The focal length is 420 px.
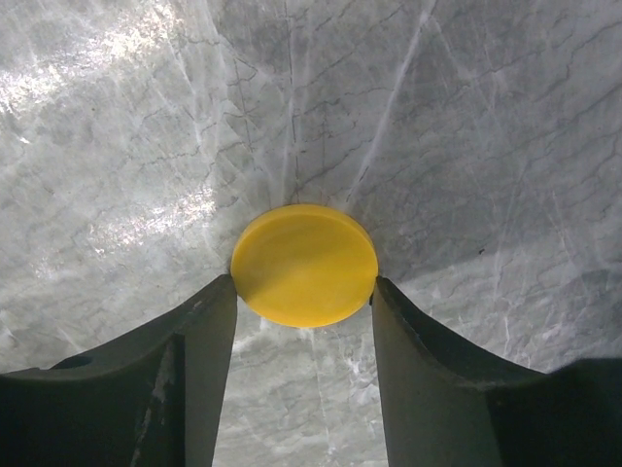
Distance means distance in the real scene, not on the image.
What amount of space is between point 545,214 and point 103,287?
156 mm

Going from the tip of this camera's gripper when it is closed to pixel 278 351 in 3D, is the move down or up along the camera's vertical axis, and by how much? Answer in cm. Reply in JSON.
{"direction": "down", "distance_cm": 3.1}

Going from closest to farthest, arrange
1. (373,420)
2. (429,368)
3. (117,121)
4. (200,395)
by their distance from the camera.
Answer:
(429,368) < (200,395) < (117,121) < (373,420)

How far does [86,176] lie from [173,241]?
33 mm

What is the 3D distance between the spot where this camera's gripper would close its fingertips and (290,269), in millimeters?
11

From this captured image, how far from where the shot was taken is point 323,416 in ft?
0.653

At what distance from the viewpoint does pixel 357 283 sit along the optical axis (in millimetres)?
144

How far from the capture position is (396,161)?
0.413ft

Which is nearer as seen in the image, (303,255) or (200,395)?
(200,395)

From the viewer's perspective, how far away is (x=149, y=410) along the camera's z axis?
0.070 m

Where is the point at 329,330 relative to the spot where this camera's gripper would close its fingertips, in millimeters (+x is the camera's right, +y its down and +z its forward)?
(10, 20, 17)

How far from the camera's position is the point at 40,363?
0.179 m

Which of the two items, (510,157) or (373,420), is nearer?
(510,157)

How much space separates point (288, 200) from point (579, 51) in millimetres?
90

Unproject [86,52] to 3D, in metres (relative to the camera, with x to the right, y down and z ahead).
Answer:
(-0.059, -0.047, 0.110)

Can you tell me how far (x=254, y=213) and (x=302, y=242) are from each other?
18 mm

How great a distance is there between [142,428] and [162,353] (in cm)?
1.5

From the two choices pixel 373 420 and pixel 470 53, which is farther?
pixel 373 420

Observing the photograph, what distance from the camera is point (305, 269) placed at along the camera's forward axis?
0.141 meters

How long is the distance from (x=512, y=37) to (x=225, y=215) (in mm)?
96

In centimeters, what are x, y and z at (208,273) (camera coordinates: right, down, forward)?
(-3.6, 1.4, 15.1)

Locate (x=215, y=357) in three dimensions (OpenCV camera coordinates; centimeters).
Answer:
(-2.5, 3.2, 11.0)

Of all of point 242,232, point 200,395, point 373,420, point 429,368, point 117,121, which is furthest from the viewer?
point 373,420

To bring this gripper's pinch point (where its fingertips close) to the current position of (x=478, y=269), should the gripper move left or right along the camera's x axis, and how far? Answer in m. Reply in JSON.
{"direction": "right", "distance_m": 0.062}

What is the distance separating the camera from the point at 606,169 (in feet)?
0.415

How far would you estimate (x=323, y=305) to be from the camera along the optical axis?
14.9cm

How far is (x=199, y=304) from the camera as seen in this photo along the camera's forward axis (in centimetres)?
11.2
